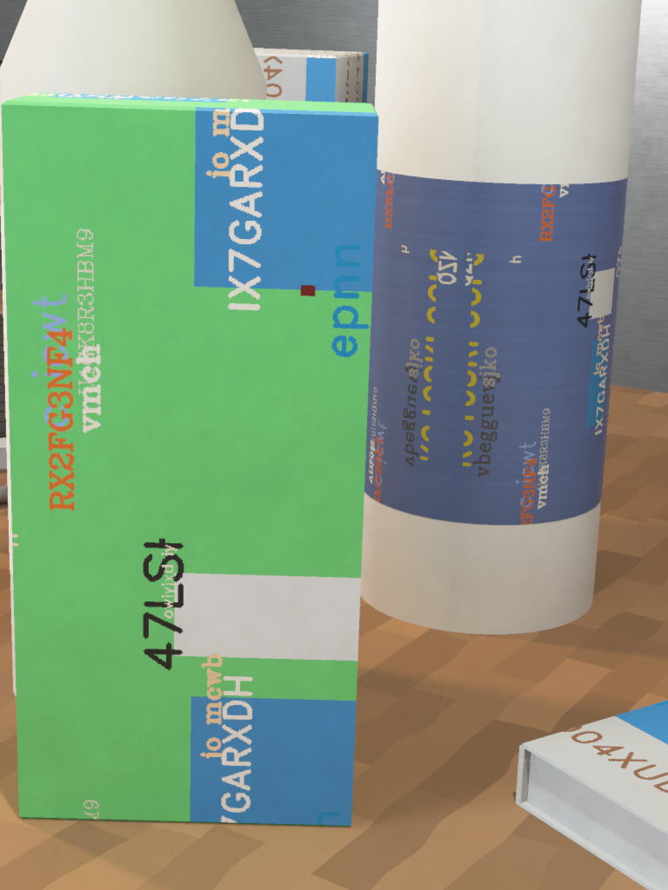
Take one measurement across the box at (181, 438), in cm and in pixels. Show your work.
True span ≈ 18.5 cm
Edge pixels: (171, 822), (190, 97)
Apparent span = √((190 - 171)² + (822 - 97)²) = 725 px
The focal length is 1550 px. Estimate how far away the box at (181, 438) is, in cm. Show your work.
Distance = focal length × true span / apparent span = 1550 × 18.5 / 725 = 39.6 cm
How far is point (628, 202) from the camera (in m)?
2.776
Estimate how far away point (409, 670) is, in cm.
50.7
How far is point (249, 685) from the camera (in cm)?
39.6
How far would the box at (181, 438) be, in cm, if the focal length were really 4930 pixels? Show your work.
Distance = focal length × true span / apparent span = 4930 × 18.5 / 725 = 125.8 cm
